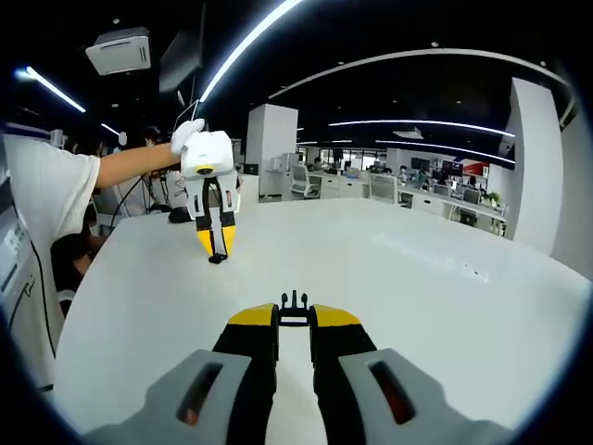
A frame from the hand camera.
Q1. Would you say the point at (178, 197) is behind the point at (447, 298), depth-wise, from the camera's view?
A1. yes

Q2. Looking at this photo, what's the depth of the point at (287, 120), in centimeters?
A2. around 472.0 centimetres

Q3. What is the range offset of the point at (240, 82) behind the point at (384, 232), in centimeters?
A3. around 292.1 centimetres

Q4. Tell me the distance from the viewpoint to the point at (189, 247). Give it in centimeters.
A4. around 32.5 centimetres

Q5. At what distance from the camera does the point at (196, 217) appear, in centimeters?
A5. around 25.5 centimetres

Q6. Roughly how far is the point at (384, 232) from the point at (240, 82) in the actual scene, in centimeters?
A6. around 455.4 centimetres

